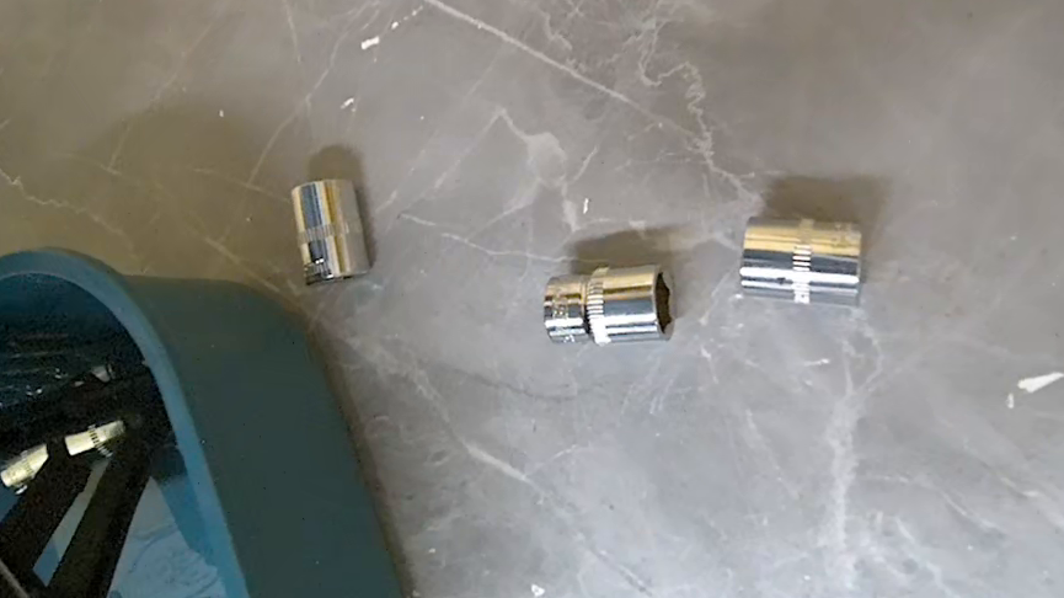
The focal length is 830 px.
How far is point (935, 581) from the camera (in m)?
0.185
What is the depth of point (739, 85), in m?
0.202
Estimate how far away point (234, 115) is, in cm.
26.1
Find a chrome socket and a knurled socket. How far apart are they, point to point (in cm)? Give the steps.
Chrome socket: at (797, 251), depth ≈ 18.3 cm
Knurled socket: at (608, 303), depth ≈ 19.8 cm
Offset across the image ≈ 4.2 cm
Depth offset = 19.8 − 18.3 = 1.5 cm
Total distance = √(offset across the image² + depth offset²) = √(4.2² + 1.5²) = 4.5 cm
